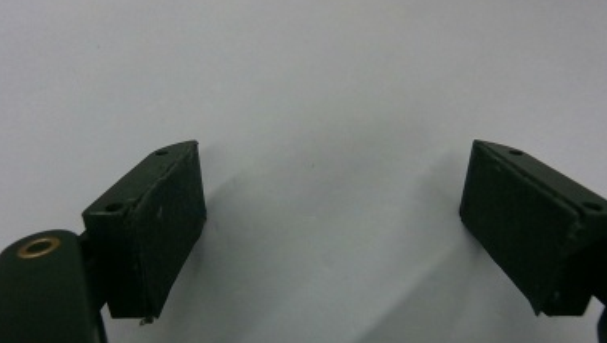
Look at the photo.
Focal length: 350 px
**Depth check: which is nearer the camera, the spot at (138, 266) or the spot at (74, 165)?
1) the spot at (138, 266)
2) the spot at (74, 165)**
1)

**At what distance from the camera does the spot at (381, 68) appear?
1) 15.3 cm
2) 22.7 cm**
1)

**Which one's further back, the spot at (101, 108) or the spot at (130, 300)?
1) the spot at (130, 300)
2) the spot at (101, 108)**
2)

